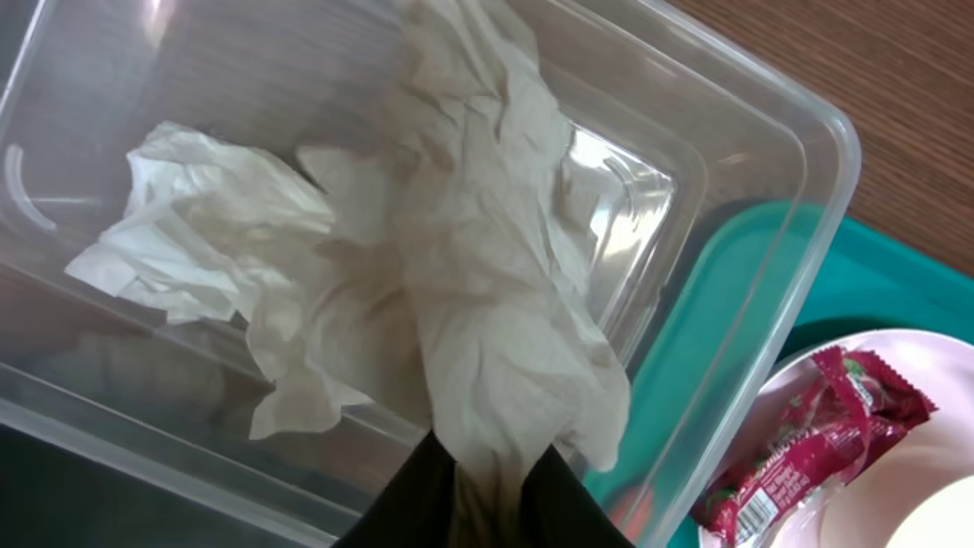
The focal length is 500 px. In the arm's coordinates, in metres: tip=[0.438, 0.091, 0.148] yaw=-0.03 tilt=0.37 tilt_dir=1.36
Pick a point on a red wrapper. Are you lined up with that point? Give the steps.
Red wrapper: at (854, 413)
Where the gripper would land: (483, 450)
Offset right in the picture ≈ 0.179 m
Offset up in the picture ≈ -0.041 m (measured in the arm's xy plane; from this camera angle, the point appears above the landing spot)
Picture right, in the arm's axes = (cos(yaw), sin(yaw)) = (cos(-0.03), sin(-0.03)) = (1.000, -0.030)
Picture up, in the arm's axes = (-sin(yaw), cos(yaw)) = (0.030, 1.000)
Move = offset right * picture right + offset up * picture up = 0.179 * (1.000, -0.030) + (-0.041) * (0.030, 1.000) = (0.178, -0.046) m
New position = tip + move = (0.438, 0.091) + (0.178, -0.046) = (0.616, 0.045) m
Length of the move = sqrt(0.178^2 + (-0.046)^2) = 0.184 m
Lined up (within 0.02 m)? 0.184 >= 0.02, so no
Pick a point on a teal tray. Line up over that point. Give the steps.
Teal tray: at (884, 288)
Where the gripper would land: (483, 450)
Offset right in the picture ≈ 0.220 m
Offset up in the picture ≈ 0.014 m
Picture right, in the arm's axes = (cos(yaw), sin(yaw)) = (cos(-0.03), sin(-0.03)) = (1.000, -0.030)
Picture up, in the arm's axes = (-sin(yaw), cos(yaw)) = (0.030, 1.000)
Move = offset right * picture right + offset up * picture up = 0.220 * (1.000, -0.030) + 0.014 * (0.030, 1.000) = (0.220, 0.007) m
New position = tip + move = (0.438, 0.091) + (0.220, 0.007) = (0.658, 0.098) m
Length of the move = sqrt(0.220^2 + 0.007^2) = 0.220 m
Lined up before moving (within 0.02 m)? 0.220 >= 0.02, so no
